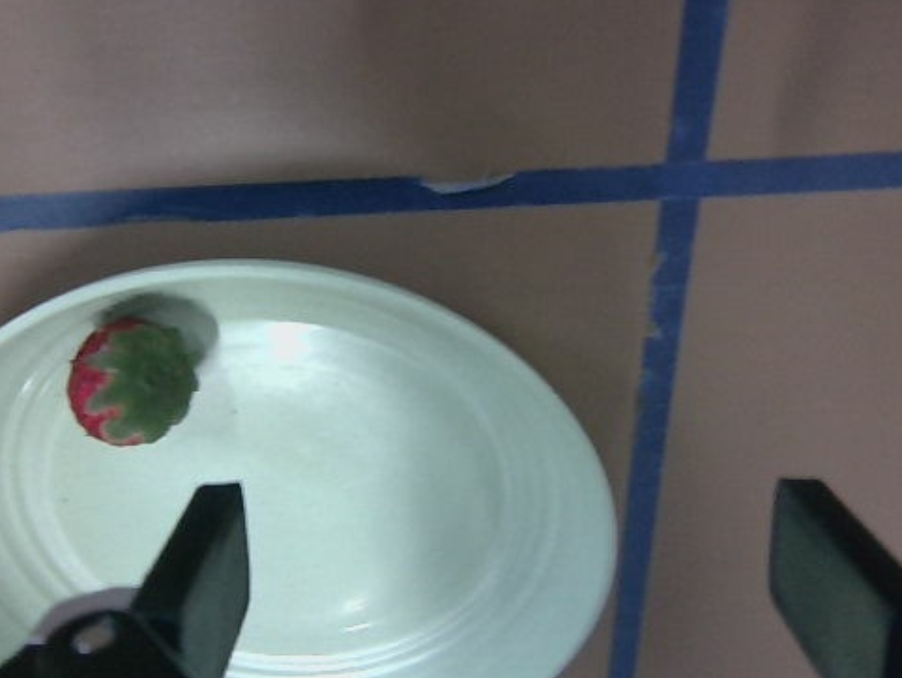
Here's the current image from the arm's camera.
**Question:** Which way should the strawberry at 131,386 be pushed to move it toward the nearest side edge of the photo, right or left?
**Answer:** left

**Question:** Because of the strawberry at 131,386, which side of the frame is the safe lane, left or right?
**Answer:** right

